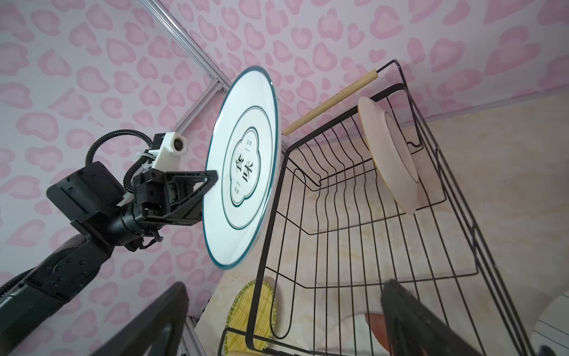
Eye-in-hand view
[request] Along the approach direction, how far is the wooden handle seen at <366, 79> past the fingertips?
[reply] The forward distance from the fingertips along the approach axis to the wooden handle seen at <366, 79> is 39.1 cm.
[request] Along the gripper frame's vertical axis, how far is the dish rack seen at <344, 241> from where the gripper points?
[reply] The up/down move of the end effector in its own frame that lines it up with the dish rack seen at <344, 241> is 23.8 cm down.
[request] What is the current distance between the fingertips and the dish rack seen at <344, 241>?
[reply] Straight-line range from the fingertips to the dish rack: 40.0 cm.
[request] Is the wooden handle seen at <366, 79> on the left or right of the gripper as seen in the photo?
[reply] In this image, the wooden handle seen at <366, 79> sits on the gripper's right.
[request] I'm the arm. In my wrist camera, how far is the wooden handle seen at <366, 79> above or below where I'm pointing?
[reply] To line the gripper up with the wooden handle seen at <366, 79> in its own frame, it must move 7.5 cm up.
